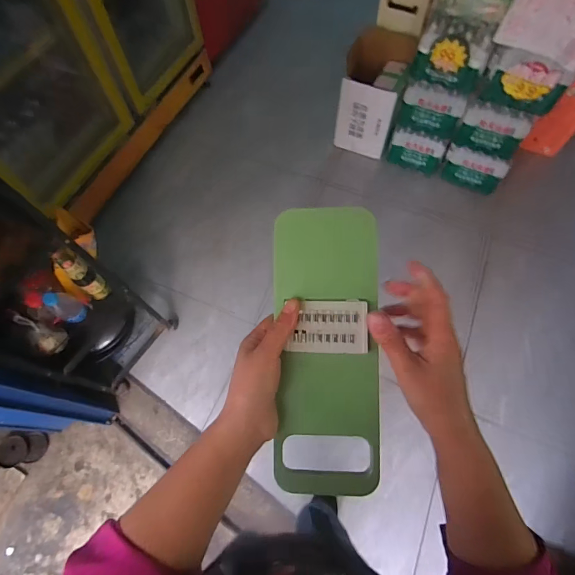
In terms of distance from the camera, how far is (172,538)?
0.939ft

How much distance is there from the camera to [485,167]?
155.3cm

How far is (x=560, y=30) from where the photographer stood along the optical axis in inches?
42.98

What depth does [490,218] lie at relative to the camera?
164.8 cm

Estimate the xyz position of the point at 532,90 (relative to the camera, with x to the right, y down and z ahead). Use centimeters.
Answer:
(83.8, -67.3, 122.0)

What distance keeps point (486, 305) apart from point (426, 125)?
2.594ft

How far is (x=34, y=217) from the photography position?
0.798 m

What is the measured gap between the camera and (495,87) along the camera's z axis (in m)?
1.267

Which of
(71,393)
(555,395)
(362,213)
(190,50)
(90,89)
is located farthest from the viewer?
(190,50)

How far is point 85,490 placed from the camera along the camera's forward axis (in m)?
1.222

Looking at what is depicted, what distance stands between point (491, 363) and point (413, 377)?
1171 millimetres

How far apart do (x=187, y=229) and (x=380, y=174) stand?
0.985 m

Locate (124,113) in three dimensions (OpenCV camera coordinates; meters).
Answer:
(-0.696, -0.743, 1.534)

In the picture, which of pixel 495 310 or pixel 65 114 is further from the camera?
pixel 65 114

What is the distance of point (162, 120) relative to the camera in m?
1.745

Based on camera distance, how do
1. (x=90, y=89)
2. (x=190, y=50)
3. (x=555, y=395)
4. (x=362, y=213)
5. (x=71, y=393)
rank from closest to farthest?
(x=362, y=213) → (x=71, y=393) → (x=555, y=395) → (x=90, y=89) → (x=190, y=50)

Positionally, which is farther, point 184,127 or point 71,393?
point 184,127

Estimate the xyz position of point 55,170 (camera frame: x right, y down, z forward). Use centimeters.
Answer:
(-93.2, -47.1, 144.5)

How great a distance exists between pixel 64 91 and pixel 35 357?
3.917 feet

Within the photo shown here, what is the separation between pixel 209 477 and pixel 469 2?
4.907 feet

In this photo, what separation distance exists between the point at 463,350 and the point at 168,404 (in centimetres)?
113.8

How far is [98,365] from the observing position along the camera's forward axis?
4.001 feet
